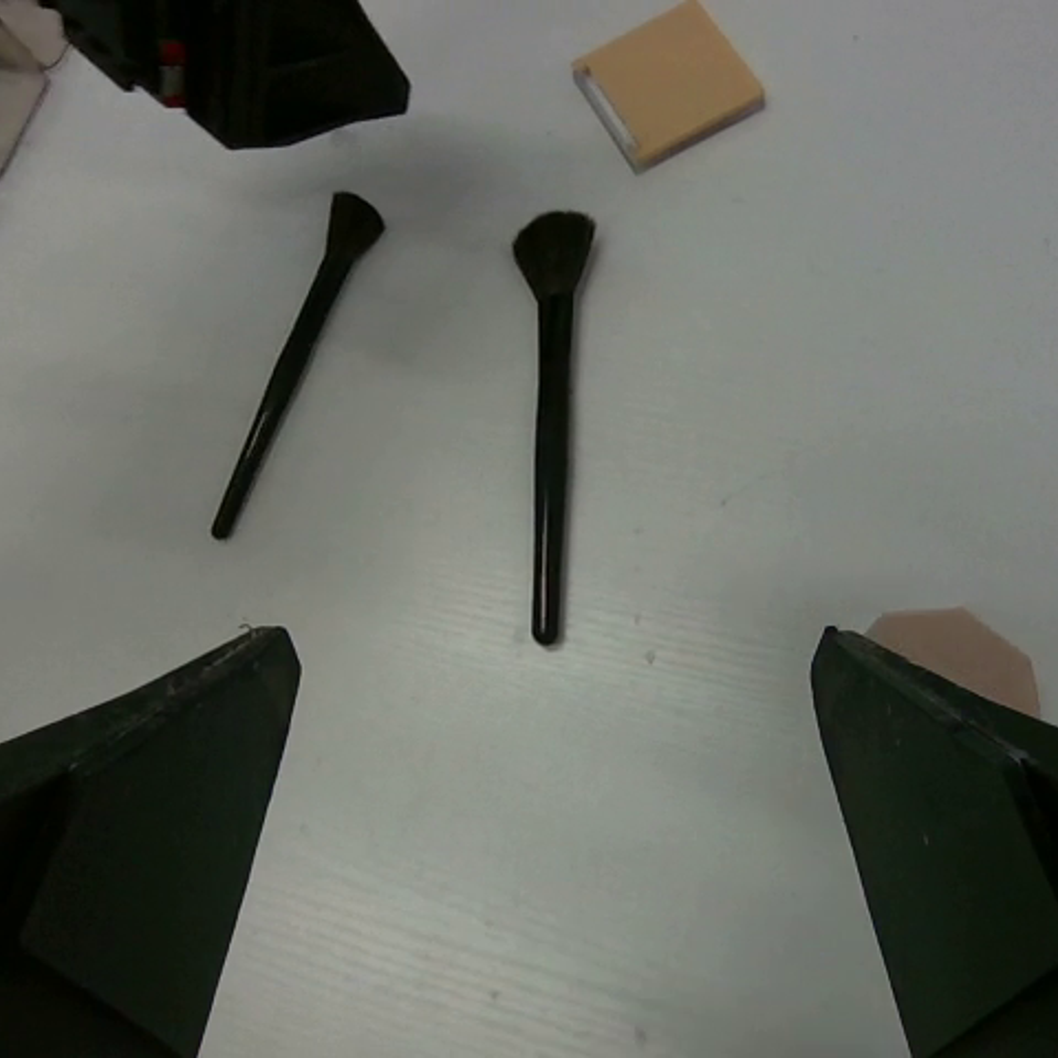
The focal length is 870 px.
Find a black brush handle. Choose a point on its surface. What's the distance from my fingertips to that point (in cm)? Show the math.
Where the fingertips would meet: at (547, 647), depth ≈ 14.9 cm
Black brush handle: at (558, 309), depth ≈ 37.0 cm
Ahead = object depth - fingertip depth = 37.0 - 14.9 = 22.1 cm
Right of the fingertips ≈ 0.5 cm
Down from the fingertips ≈ -11.3 cm
Distance = sqrt(ahead^2 + right^2 + down^2) = sqrt(22.1^2 + 0.5^2 + (-11.3)^2) = 24.8 cm
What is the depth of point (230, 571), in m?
0.376
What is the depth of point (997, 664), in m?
0.281
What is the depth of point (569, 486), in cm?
35.7
